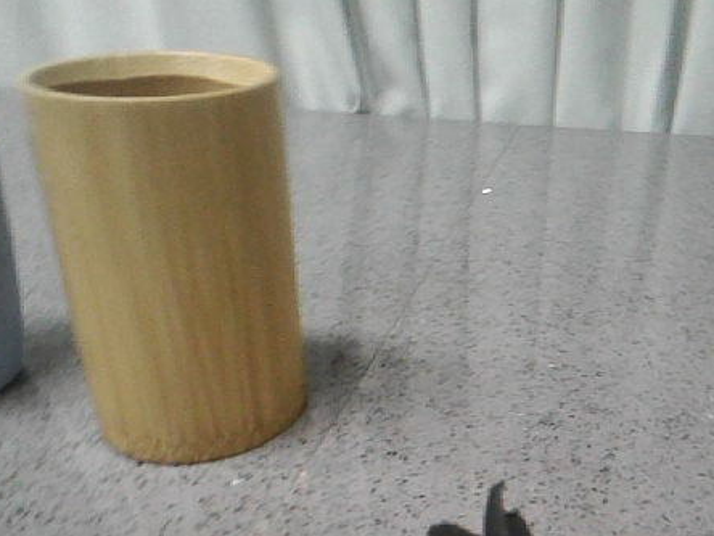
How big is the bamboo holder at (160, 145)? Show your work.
True size ≈ 15.2 cm
Edge pixels: (147, 52), (185, 462)
Size in pixels = √((185 − 147)² + (462 − 52)²) = 412 px
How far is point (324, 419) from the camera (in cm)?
32.1
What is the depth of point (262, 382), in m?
0.296
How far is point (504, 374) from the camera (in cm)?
35.2
